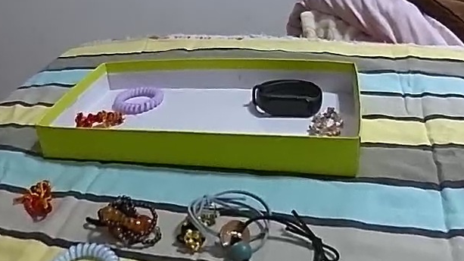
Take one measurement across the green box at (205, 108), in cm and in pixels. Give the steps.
Actual span ≈ 29.6 cm
Endpoints: (58, 100), (360, 118)
Span in the image = sqrt((360 - 58)^2 + (118 - 100)^2) = 303 px
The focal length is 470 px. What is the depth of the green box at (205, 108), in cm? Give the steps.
Depth = focal length * actual span / span in the image = 470 * 29.6 / 303 = 45.9 cm
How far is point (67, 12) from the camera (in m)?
1.405
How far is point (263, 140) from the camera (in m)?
0.343
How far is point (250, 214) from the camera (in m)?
0.321
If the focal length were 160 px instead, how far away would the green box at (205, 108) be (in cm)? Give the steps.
Depth = focal length * actual span / span in the image = 160 * 29.6 / 303 = 15.6 cm
